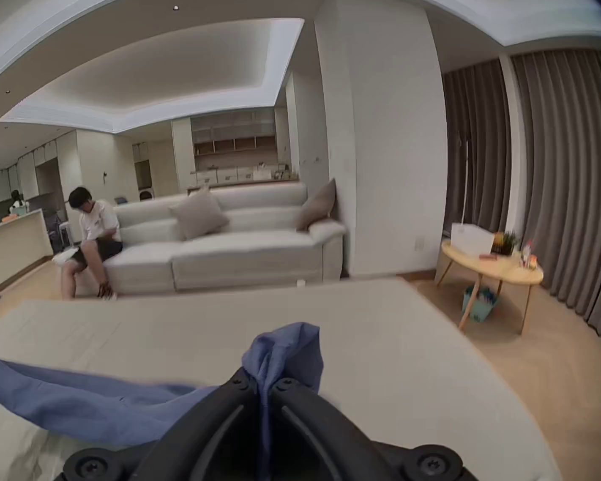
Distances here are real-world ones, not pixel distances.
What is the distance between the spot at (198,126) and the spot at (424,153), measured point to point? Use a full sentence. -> The Euclidean distance from the spot at (198,126) to the spot at (424,153) measures 4.98 metres.
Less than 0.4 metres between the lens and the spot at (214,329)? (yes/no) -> No
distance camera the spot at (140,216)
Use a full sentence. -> The spot at (140,216) has a depth from the camera of 2.07 metres.
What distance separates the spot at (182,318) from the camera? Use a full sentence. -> The camera sees the spot at (182,318) at a depth of 0.68 metres.
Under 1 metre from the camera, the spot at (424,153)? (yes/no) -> No
